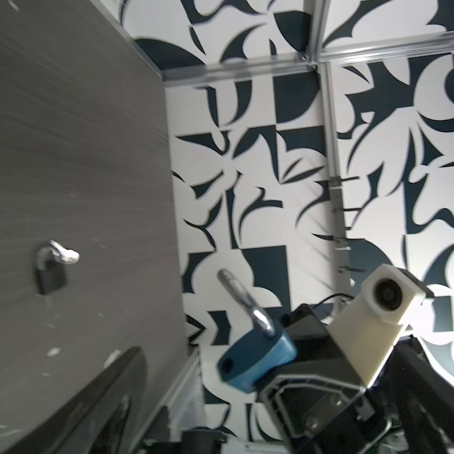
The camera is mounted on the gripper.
Seen from the wrist camera, is moving the blue padlock at (265, 349) toward the small dark padlock at (53, 257) a move to the right or to the left?
left
For moving the blue padlock at (265, 349) to the small dark padlock at (53, 257), state the direction in the image: up or down.
up
Does the blue padlock at (265, 349) have to move farther from or closer to the camera to get to the small dark padlock at (53, 257)?
farther
